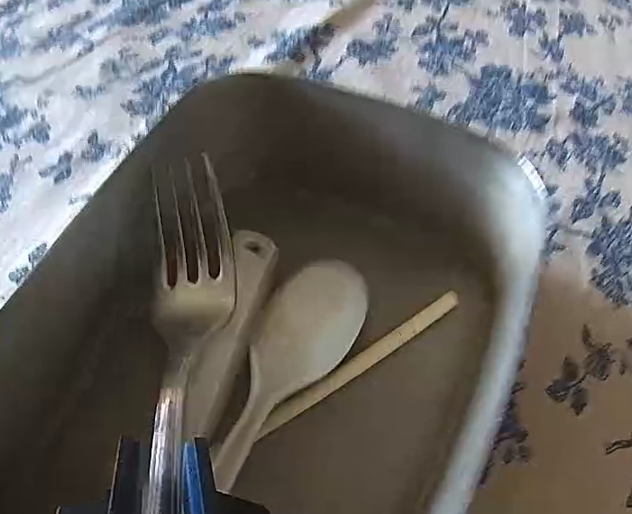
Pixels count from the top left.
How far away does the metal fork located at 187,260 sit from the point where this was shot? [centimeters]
16 cm

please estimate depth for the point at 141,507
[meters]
0.09 m

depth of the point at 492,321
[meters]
0.19 m

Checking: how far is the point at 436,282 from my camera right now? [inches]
8 in

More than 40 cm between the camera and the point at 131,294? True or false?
False

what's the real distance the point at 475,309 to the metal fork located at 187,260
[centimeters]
10 cm

